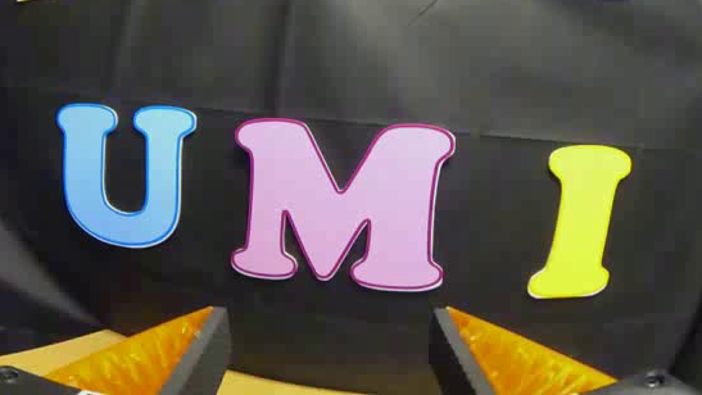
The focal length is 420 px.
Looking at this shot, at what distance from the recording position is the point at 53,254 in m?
0.786

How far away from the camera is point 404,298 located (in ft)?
2.276

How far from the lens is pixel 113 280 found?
777 millimetres

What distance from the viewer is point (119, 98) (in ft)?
2.383

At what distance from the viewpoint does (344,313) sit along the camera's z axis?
2.346ft

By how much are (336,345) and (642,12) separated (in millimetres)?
947

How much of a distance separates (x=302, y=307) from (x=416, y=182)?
326mm

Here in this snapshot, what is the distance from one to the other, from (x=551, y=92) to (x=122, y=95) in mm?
826

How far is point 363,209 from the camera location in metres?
0.675

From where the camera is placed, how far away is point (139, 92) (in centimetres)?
72.2

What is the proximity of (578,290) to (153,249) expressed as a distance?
2.640 ft

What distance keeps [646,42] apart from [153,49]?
3.271 feet

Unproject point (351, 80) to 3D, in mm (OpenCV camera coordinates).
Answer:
(1, -224, 667)

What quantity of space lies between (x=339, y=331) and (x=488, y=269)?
0.954 feet

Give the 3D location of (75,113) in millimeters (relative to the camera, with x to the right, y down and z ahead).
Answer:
(-602, -182, 732)

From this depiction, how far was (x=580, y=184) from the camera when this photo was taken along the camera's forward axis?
2.050 ft

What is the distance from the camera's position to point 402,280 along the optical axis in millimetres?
674

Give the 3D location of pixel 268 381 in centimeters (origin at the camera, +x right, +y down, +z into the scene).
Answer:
(-16.4, 45.4, 78.8)
